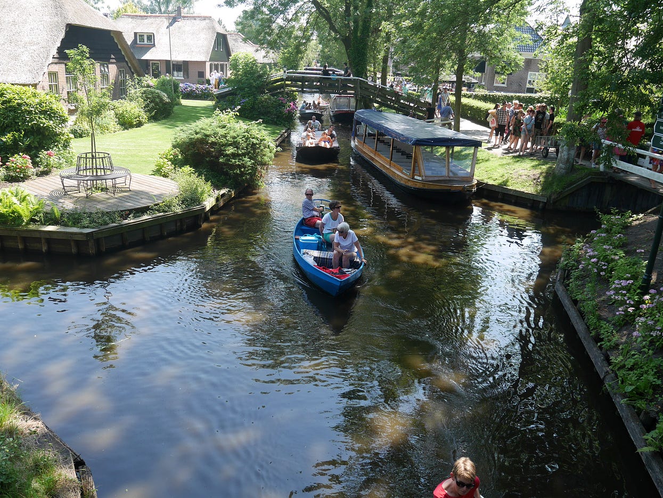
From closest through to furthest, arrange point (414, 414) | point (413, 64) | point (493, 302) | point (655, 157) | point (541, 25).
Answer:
1. point (414, 414)
2. point (493, 302)
3. point (655, 157)
4. point (541, 25)
5. point (413, 64)

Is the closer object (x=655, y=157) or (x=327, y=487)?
(x=327, y=487)

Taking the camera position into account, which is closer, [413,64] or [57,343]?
[57,343]

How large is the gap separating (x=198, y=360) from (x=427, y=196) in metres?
12.0

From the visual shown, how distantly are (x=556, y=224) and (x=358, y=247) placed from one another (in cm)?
889

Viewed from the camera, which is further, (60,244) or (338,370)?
(60,244)

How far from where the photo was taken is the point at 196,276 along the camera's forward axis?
12.3 meters

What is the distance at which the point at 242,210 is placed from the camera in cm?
1760

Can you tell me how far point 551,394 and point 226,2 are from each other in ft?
127

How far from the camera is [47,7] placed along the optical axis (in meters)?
25.7

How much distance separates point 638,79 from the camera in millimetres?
11393

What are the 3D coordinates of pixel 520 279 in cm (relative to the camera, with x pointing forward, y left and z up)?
(1315, -482, -77)

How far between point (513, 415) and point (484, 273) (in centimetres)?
580

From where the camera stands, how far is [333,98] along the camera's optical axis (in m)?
38.9

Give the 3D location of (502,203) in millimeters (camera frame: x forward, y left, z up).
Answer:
(19799, -6573, 1730)

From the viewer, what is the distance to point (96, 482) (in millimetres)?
6406

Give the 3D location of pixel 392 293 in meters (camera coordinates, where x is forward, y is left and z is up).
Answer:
(11.94, -1.41, -1.03)

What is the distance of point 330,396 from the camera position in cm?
834

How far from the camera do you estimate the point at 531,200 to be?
19.2 meters

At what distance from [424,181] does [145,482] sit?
14.7m

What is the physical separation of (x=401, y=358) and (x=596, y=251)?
5.36 metres

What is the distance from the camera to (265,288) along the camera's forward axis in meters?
11.9

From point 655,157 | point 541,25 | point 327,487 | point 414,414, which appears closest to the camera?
point 327,487
